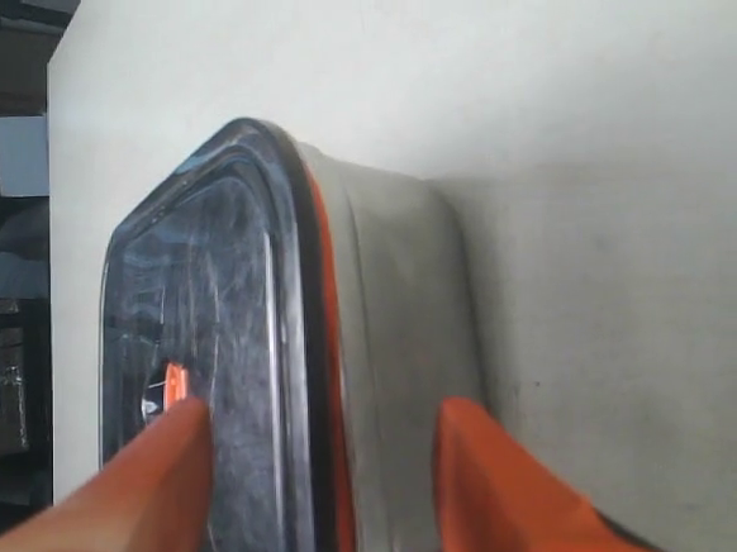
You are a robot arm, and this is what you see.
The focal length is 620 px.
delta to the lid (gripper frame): 3.0 centimetres to the left, 0.9 centimetres up, 5.4 centimetres forward
